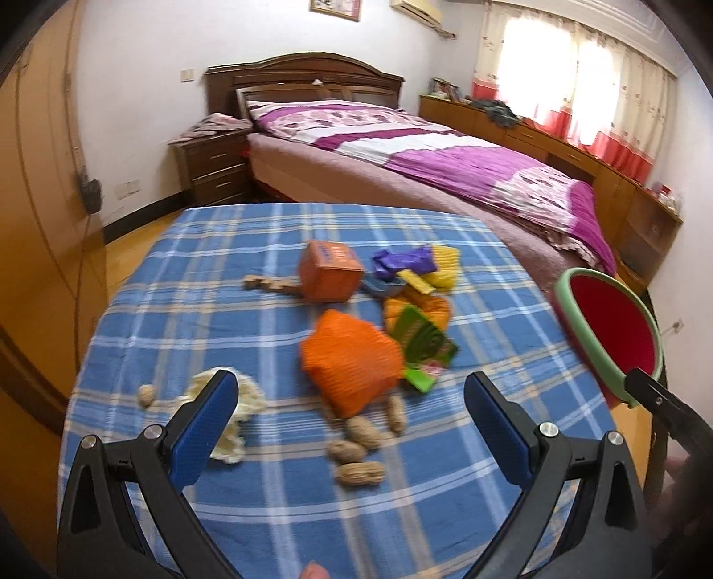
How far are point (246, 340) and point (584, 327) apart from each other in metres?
0.381

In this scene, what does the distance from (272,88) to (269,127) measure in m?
0.460

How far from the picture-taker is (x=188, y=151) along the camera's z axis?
118.7 cm

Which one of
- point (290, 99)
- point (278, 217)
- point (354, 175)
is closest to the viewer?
point (278, 217)

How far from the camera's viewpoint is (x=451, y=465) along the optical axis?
16.7 cm

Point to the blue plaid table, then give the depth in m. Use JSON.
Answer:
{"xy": [223, 285], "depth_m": 0.288}

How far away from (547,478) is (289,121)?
1839 millimetres

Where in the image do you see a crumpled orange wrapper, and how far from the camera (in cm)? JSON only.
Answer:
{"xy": [352, 361], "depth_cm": 18.8}

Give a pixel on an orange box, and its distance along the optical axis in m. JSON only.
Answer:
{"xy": [330, 270], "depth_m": 0.245}

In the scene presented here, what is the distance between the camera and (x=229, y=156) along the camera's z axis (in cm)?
139.7

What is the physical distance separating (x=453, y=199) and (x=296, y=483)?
2.873ft

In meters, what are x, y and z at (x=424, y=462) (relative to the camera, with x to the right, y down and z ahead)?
(0.052, 0.124, 0.170)

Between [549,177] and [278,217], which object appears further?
[549,177]

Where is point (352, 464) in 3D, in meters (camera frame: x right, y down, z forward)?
(0.000, 0.113, 0.158)

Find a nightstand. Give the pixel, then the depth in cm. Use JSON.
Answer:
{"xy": [214, 165], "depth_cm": 135.6}

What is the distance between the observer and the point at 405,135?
4.739 ft

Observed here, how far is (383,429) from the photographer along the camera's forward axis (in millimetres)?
189

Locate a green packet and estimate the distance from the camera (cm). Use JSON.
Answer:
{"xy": [421, 339], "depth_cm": 22.9}

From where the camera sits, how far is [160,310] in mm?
248

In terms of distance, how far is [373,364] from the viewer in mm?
188

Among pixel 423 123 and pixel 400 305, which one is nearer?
pixel 400 305

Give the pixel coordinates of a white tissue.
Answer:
[243,404]

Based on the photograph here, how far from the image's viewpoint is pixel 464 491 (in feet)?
0.494
